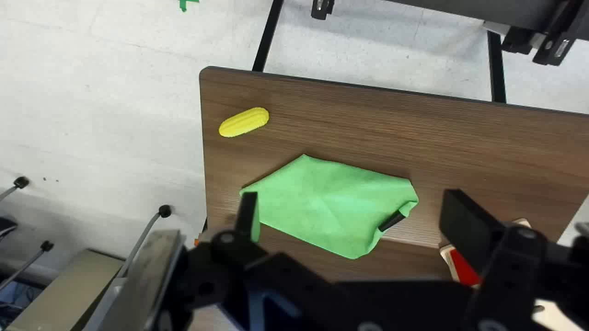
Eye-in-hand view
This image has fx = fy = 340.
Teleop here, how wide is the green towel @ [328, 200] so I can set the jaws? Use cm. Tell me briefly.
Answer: About 26.5 cm, judging by the image.
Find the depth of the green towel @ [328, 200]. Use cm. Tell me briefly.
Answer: 61.3 cm or so.
